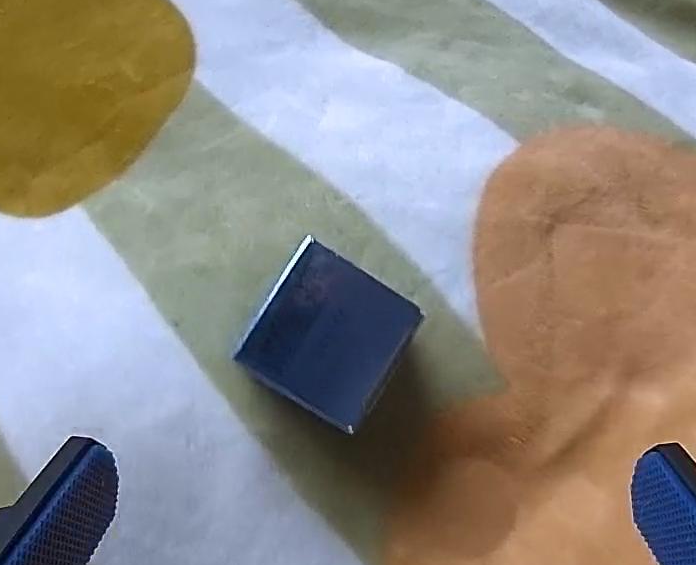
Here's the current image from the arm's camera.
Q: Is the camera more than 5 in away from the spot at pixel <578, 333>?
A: yes
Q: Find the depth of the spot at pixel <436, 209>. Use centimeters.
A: 21.1 cm
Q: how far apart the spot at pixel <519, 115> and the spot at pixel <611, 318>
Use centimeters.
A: 8.9 cm
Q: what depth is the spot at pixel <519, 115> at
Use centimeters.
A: 23.2 cm
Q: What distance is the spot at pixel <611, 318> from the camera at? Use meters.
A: 0.196 m
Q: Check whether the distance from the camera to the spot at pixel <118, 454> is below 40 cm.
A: yes
